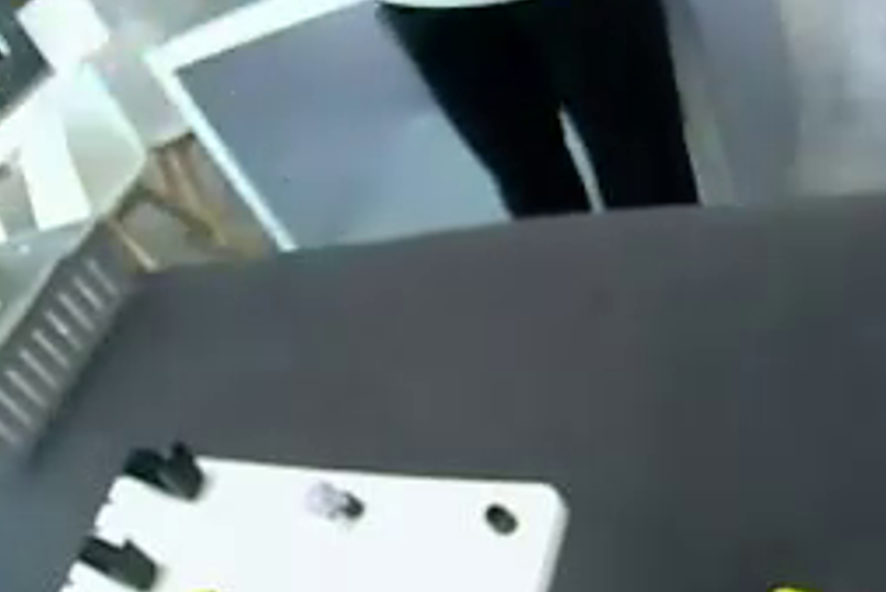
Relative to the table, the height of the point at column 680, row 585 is 0 centimeters.
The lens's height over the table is 26 centimeters.
